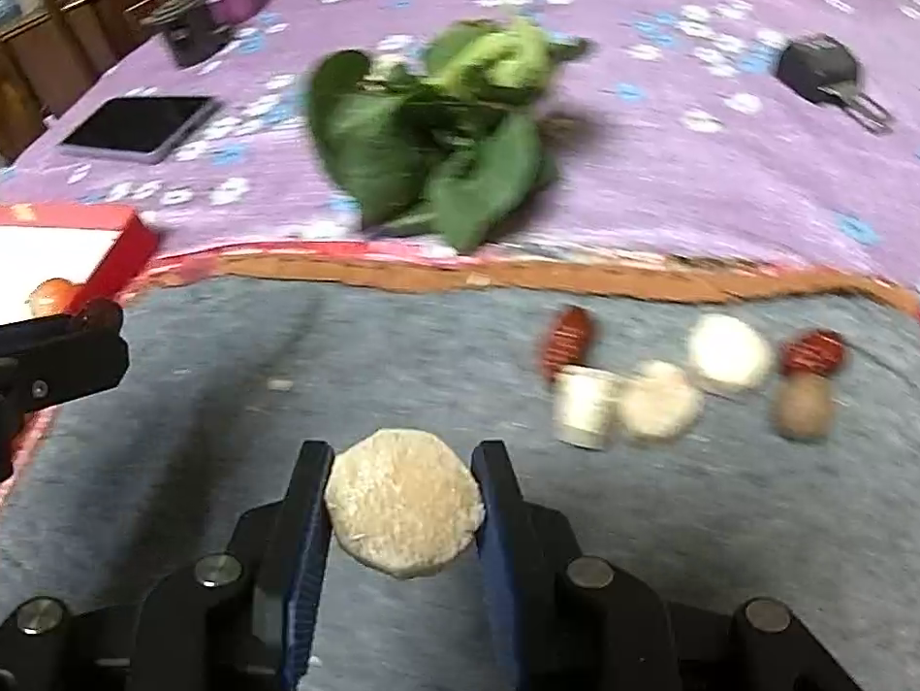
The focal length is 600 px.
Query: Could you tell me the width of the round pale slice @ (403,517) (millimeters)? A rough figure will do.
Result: 26 millimetres.
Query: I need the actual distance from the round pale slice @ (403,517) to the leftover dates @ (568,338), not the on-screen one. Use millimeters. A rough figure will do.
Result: 117 millimetres.
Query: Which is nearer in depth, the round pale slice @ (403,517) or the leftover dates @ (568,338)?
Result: The round pale slice.
